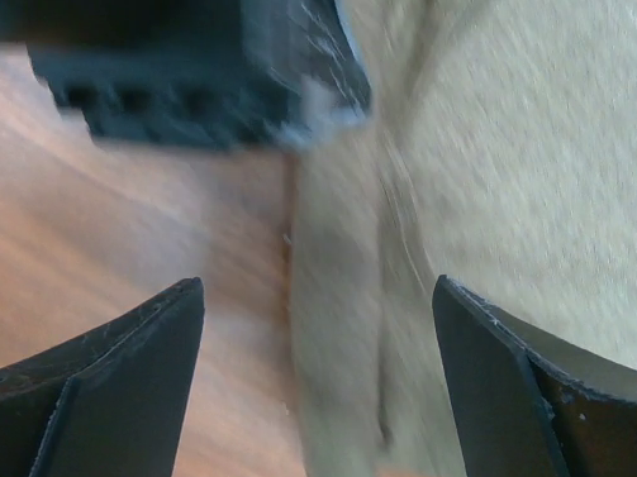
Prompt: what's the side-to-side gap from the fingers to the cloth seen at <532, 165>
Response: right: 9.3 centimeters

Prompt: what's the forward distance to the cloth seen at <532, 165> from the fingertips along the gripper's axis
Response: 7.8 centimeters

